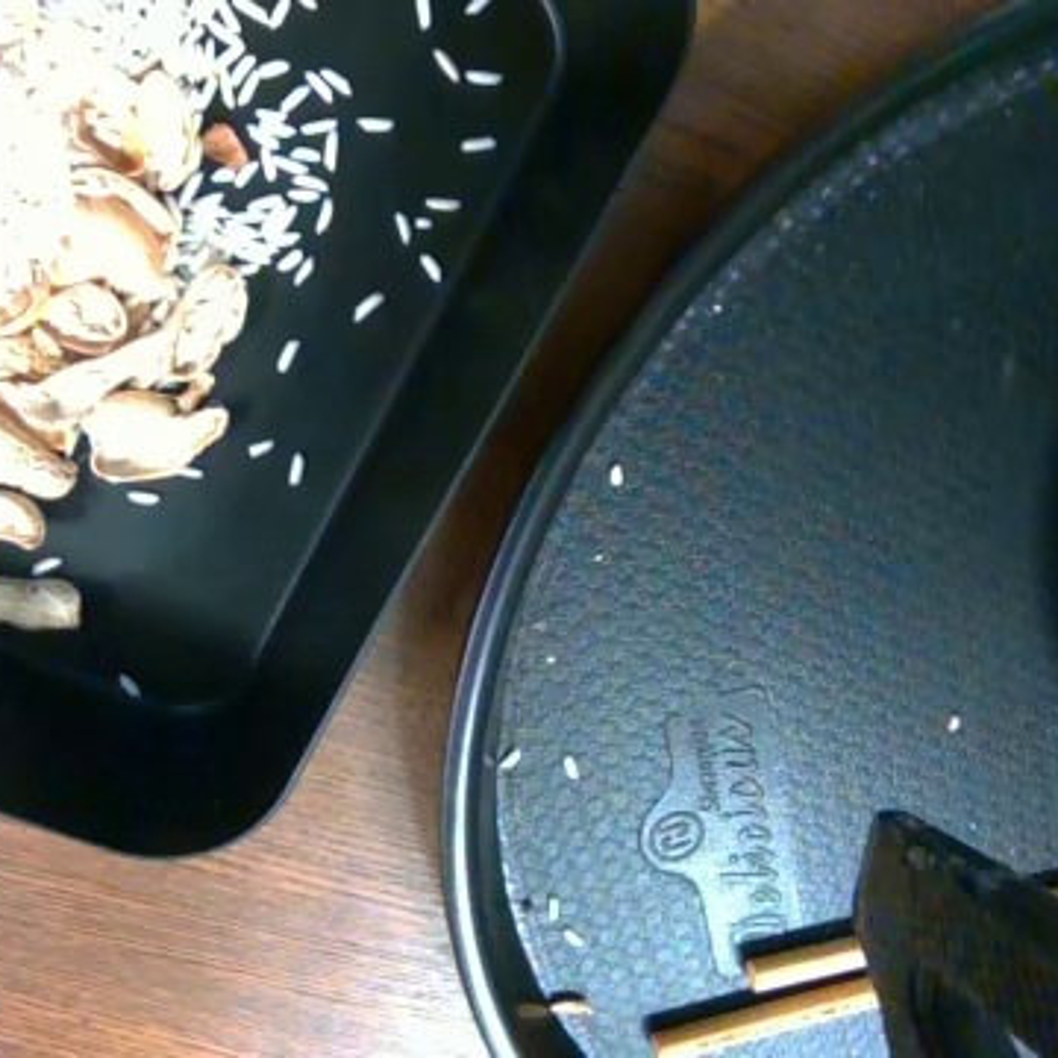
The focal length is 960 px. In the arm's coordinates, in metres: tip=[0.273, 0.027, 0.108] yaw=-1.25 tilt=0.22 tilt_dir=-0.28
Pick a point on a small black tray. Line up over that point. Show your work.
Small black tray: at (233, 577)
Going straight down, the gripper lands at: (359, 573)
Gap right in the picture ~ -0.026 m
Gap up in the picture ~ -0.009 m
Picture right, in the arm's axes = (cos(yaw), sin(yaw)) = (cos(-1.25), sin(-1.25)) = (0.315, -0.949)
Picture up, in the arm's axes = (-sin(yaw), cos(yaw)) = (0.949, 0.315)
Move = gap right * picture right + gap up * picture up = -0.026 * (0.315, -0.949) + (-0.009) * (0.949, 0.315) = (-0.017, 0.022) m
Goal = tip + move = (0.273, 0.027) + (-0.017, 0.022) = (0.256, 0.049) m
Length of the move = sqrt((-0.017)**2 + 0.022**2) = 0.028 m
Lined up before moving (within 0.02 m)? 0.028 >= 0.02, so no
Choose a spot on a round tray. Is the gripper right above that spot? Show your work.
Round tray: at (774, 659)
Going straight down, the gripper lands at: (359, 573)
Gap right in the picture ~ 0.102 m
Gap up in the picture ~ -0.034 m
Picture right, in the arm's axes = (cos(yaw), sin(yaw)) = (cos(-1.25), sin(-1.25)) = (0.315, -0.949)
Picture up, in the arm's axes = (-sin(yaw), cos(yaw)) = (0.949, 0.315)
Move = gap right * picture right + gap up * picture up = 0.102 * (0.315, -0.949) + (-0.034) * (0.949, 0.315) = (0.000, -0.108) m
Goal = tip + move = (0.273, 0.027) + (0.000, -0.108) = (0.273, -0.081) m
Length of the move = sqrt(0.000**2 + (-0.108)**2) = 0.108 m
Lined up (within 0.02 m)? 0.108 >= 0.02, so no
